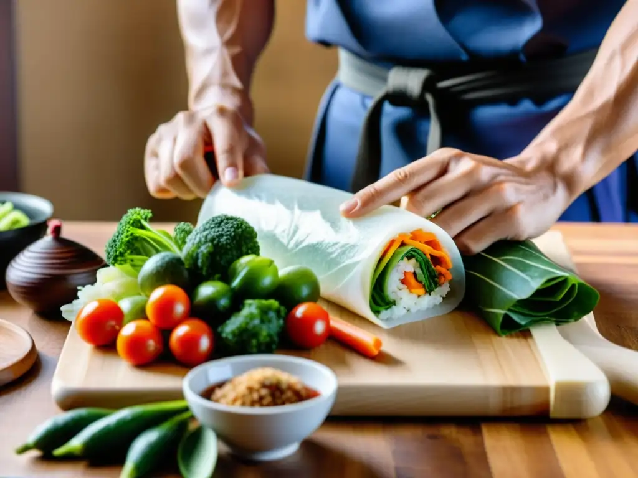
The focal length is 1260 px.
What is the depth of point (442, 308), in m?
0.890
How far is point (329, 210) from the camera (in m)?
0.934
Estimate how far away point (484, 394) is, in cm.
75.6
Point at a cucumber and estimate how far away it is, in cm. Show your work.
Location: (117, 429)
Edges: (55, 456), (185, 400)
Size in pixels = sqrt((185 - 55)^2 + (456 - 400)^2) = 142 px
Actual size: about 7.8 cm
Depth = focal length * actual size / size in pixels = 1260 * 7.8 / 142 = 69.2 cm
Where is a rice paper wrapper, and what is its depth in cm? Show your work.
Location: (328, 239)
Edges: (211, 189), (461, 296)
Size in pixels = sqrt((461 - 211)^2 + (296 - 189)^2) = 272 px
Actual size: about 20.1 cm
Depth = focal length * actual size / size in pixels = 1260 * 20.1 / 272 = 93.1 cm
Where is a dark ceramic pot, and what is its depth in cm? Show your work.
Location: (52, 272)
Edges: (10, 295), (91, 250)
Size in pixels = sqrt((91 - 10)^2 + (295 - 250)^2) = 93 px
Actual size: about 6.4 cm
Depth = focal length * actual size / size in pixels = 1260 * 6.4 / 93 = 86.7 cm
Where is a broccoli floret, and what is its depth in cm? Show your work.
Location: (136, 242)
Edges: (107, 262), (164, 231)
Size in pixels = sqrt((164 - 107)^2 + (262 - 231)^2) = 65 px
Actual size: about 4.8 cm
Depth = focal length * actual size / size in pixels = 1260 * 4.8 / 65 = 93.0 cm
